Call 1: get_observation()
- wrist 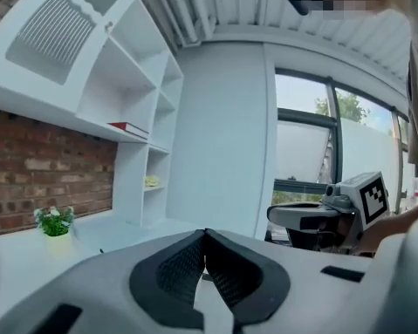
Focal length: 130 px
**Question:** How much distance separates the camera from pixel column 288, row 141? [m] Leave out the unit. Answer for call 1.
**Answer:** 1.44

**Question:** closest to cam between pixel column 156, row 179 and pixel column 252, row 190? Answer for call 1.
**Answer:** pixel column 156, row 179

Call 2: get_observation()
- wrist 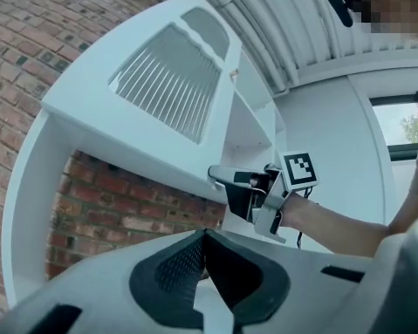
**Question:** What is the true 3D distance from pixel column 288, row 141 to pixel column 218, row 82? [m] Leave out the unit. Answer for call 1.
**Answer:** 1.04

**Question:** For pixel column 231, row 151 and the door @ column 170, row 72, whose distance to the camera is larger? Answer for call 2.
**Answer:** pixel column 231, row 151

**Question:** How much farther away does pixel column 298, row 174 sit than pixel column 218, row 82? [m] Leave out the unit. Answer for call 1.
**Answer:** 0.19

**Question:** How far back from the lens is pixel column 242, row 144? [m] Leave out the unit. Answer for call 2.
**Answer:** 0.69

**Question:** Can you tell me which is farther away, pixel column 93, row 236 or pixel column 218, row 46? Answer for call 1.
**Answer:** pixel column 218, row 46

